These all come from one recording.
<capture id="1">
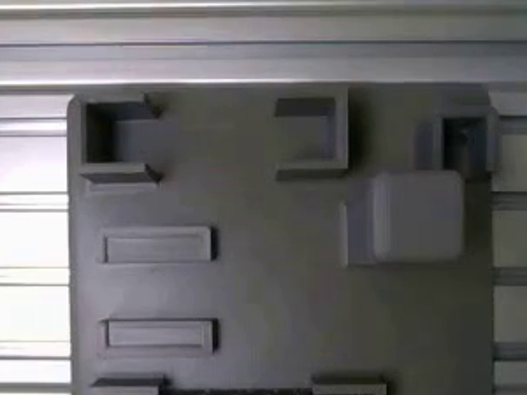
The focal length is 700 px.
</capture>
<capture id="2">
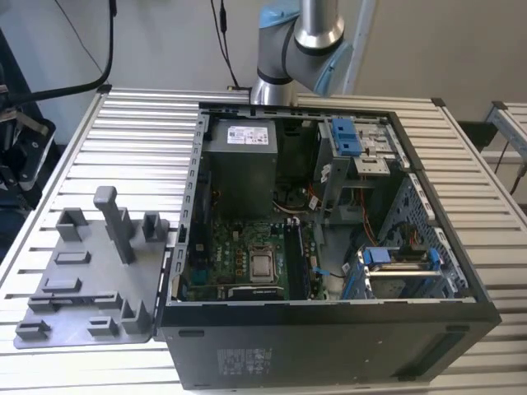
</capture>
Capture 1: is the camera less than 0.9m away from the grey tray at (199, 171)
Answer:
Yes.
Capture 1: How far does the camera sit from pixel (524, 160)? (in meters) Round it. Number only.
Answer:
0.37
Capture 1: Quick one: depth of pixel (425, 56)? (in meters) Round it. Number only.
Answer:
0.37
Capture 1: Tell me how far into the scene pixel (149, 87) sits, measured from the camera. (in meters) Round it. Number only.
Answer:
0.37
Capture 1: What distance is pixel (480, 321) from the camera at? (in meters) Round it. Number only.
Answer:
0.35
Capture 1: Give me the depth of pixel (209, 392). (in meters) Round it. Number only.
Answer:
0.34
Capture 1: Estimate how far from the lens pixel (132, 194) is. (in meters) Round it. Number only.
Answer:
0.36
